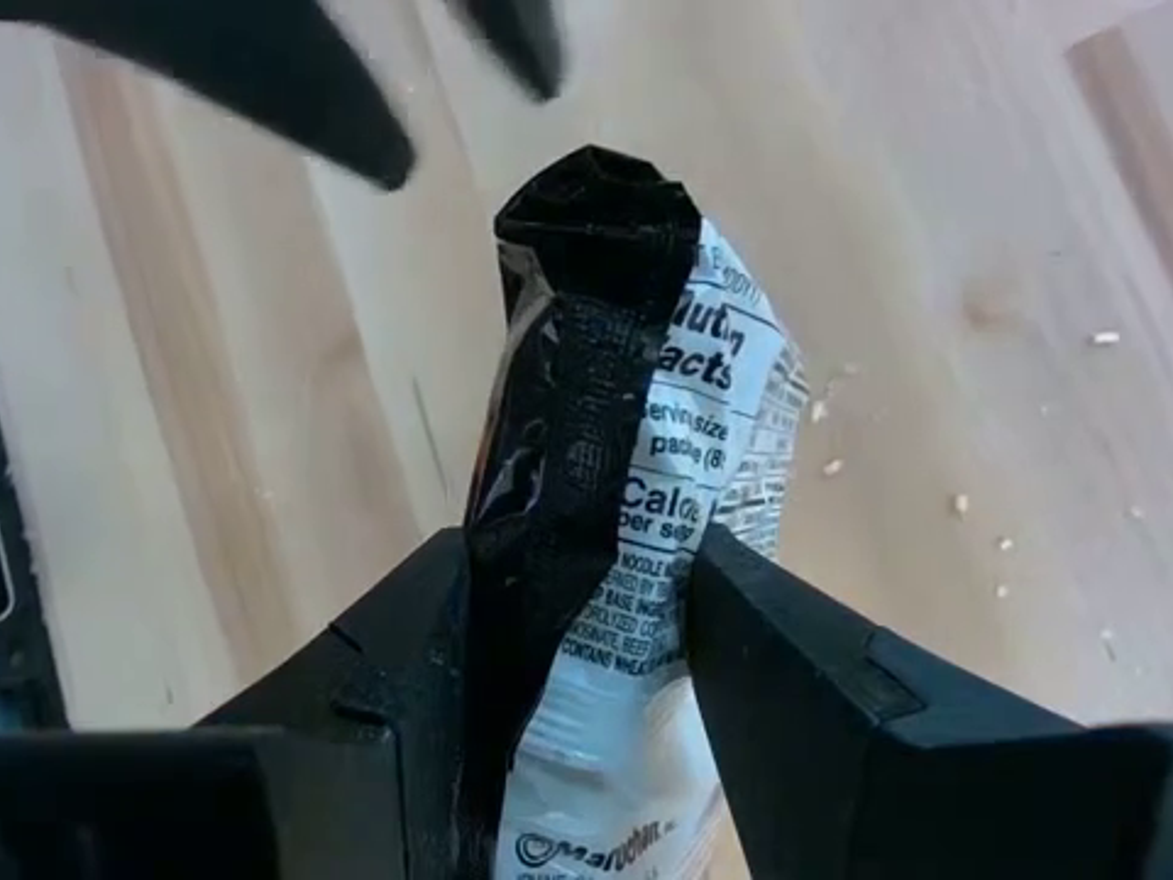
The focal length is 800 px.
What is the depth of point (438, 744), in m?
0.073
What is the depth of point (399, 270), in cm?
19.3
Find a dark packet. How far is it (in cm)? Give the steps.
Location: (599, 223)
Endpoints: (464, 733), (617, 154)
Apparent size = √((617 - 464)² + (733 - 154)²) = 599 px
True size ≈ 7.2 cm
Distance from the camera = focal length · true size / apparent size = 800 · 7.2 / 599 = 9.6 cm
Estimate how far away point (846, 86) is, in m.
0.162
